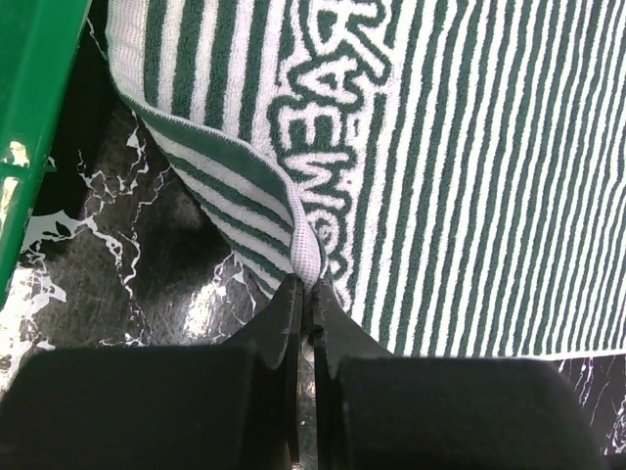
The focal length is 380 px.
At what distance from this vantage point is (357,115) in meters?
0.23

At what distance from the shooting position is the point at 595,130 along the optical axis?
0.34 metres

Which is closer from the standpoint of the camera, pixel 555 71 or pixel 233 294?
pixel 233 294

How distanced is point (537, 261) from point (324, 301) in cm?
28.7

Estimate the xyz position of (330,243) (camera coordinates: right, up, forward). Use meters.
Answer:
(0.010, -0.003, 0.237)

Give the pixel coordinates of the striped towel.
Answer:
(294,225)

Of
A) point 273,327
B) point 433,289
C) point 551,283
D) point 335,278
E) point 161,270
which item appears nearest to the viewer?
point 273,327

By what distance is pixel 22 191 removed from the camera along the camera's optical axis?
11.7cm

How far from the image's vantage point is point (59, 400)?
0.03m

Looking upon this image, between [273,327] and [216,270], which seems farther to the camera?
[216,270]

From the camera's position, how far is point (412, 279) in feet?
0.89

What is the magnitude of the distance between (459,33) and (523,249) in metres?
0.18

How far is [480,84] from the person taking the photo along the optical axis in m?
0.27

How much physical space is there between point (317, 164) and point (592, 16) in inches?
11.15

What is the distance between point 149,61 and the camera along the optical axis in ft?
0.59

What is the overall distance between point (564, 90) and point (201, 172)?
0.30 metres

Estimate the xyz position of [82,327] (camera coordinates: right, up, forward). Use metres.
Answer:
(-0.114, -0.044, 0.186)

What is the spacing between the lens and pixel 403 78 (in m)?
0.24
